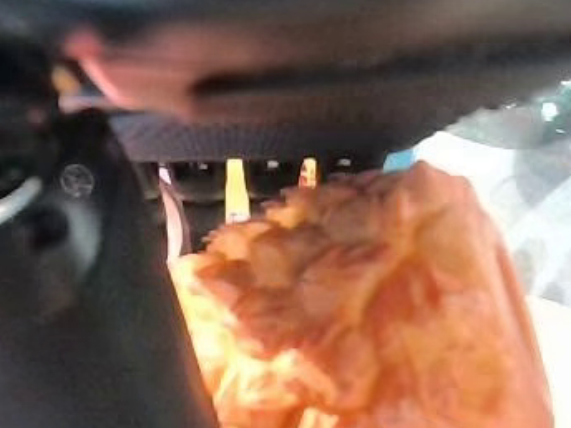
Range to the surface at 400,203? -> Roughly 9.8 cm from the viewpoint.
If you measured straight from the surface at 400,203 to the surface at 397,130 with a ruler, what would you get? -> The distance is about 2.6 cm.
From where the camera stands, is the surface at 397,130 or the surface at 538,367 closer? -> The surface at 397,130 sits closer.
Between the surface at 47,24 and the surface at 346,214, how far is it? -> Around 6.4 cm, point to point.
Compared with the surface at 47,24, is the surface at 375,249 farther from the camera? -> yep
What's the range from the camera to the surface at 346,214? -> Maybe 9.8 cm.
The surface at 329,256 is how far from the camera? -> Close to 9.4 cm.
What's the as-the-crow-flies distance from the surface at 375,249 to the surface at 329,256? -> Roughly 0.8 cm in a straight line.
